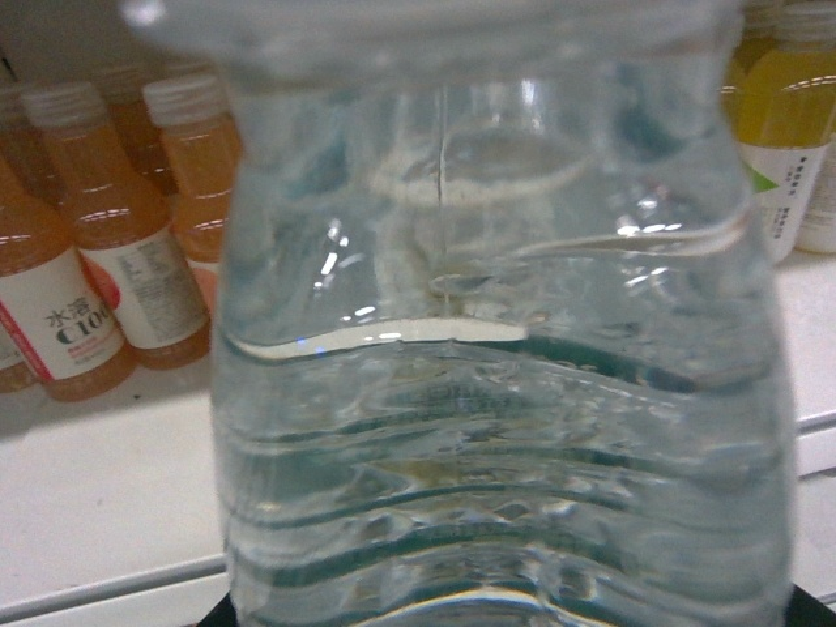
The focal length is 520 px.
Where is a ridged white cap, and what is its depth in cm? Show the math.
Pixel: (190, 98)
Edge pixels: (180, 76), (190, 123)
Span in the image = √((190 − 180)² + (123 − 76)²) = 48 px
Real span ≈ 2.4 cm
Distance = focal length × real span ÷ span in the image = 520 × 2.4 ÷ 48 = 26.0 cm
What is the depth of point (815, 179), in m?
0.375
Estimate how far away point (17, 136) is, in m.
0.312
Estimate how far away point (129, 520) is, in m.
0.282
